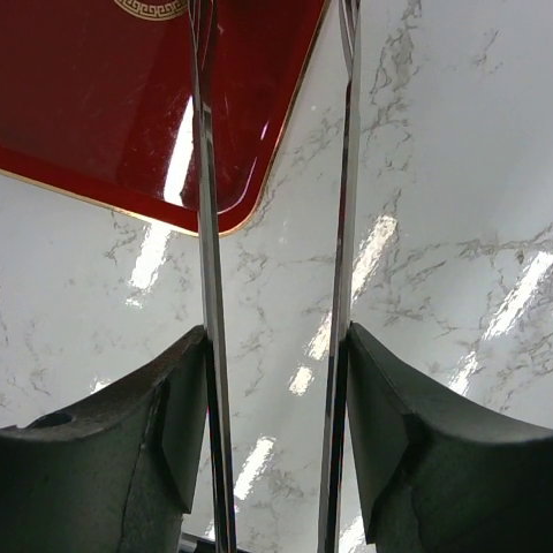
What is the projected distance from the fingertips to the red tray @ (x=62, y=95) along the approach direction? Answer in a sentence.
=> That'd be 5.5 inches.
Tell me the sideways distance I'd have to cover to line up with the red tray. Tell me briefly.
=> Something like 4.4 inches left.
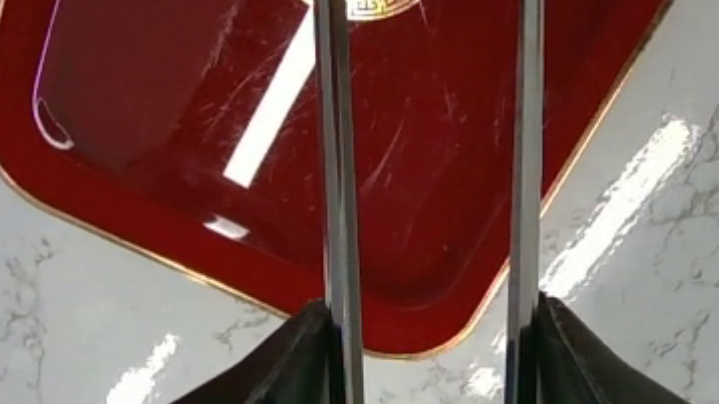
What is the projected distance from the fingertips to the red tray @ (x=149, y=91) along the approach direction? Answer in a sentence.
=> That'd be 4.3 inches.
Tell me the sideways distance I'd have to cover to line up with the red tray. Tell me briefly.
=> Something like 3.5 inches left.
